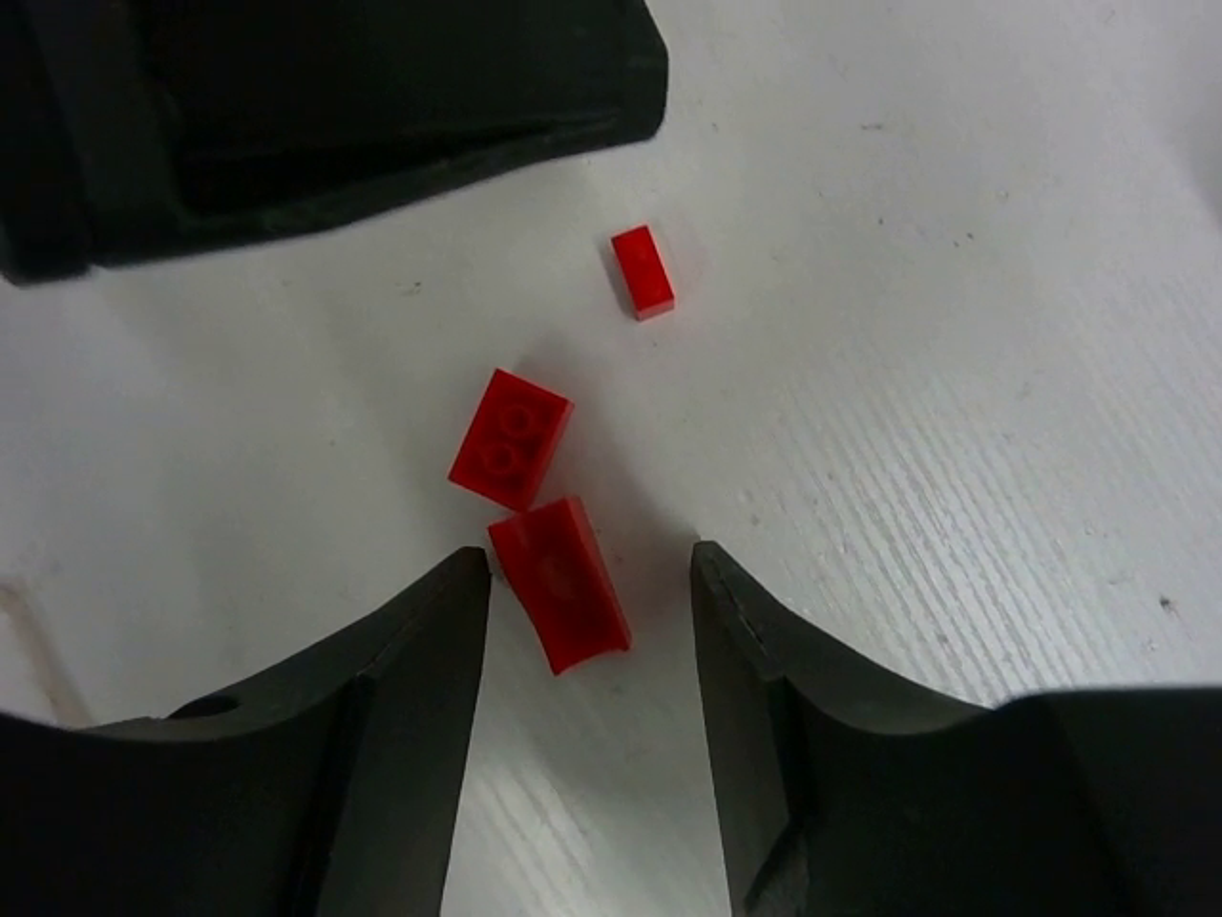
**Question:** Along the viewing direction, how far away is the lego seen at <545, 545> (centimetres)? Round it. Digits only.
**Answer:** 14

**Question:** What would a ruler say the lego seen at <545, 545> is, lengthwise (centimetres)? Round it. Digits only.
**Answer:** 3

